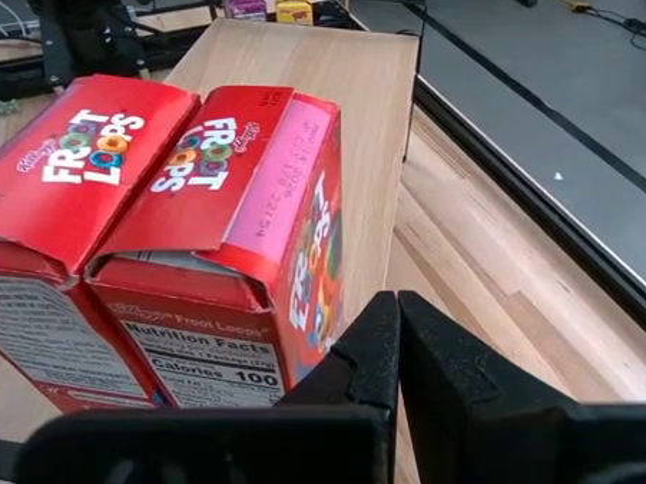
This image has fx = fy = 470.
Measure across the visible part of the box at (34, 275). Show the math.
Physical size ~ 7.8 cm
Opposite edges: (23, 373), (56, 100)
Size in the image = sqrt((56 - 23)**2 + (373 - 100)**2) = 275 px
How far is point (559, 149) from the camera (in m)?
1.994
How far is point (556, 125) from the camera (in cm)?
211.9
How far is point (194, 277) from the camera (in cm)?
9.3
